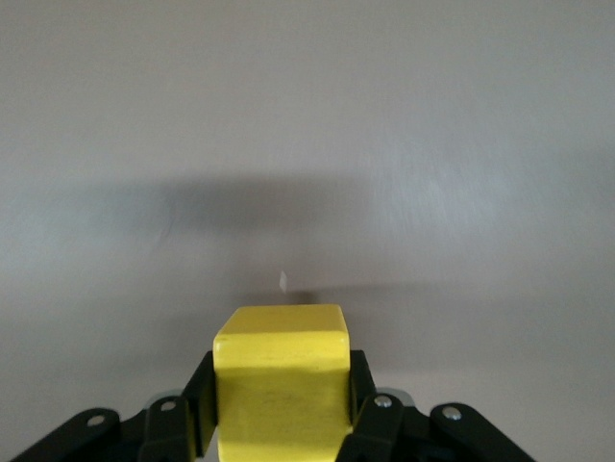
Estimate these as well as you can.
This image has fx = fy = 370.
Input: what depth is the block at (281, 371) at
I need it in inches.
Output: Approximately 5.3 in.
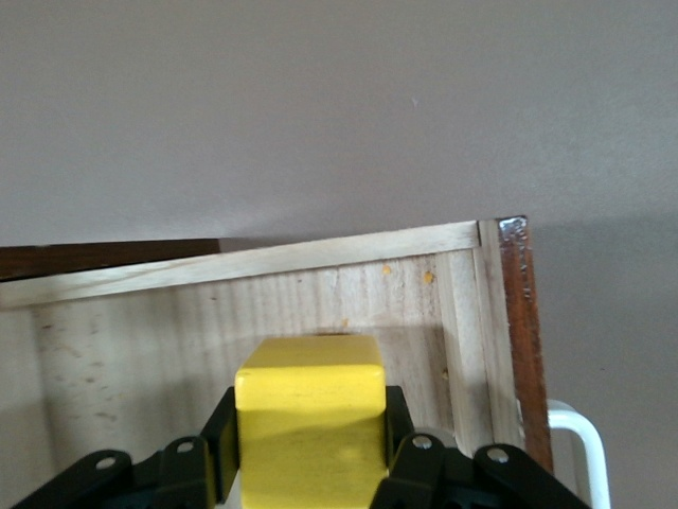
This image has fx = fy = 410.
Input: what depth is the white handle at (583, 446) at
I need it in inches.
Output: Approximately 6.2 in.
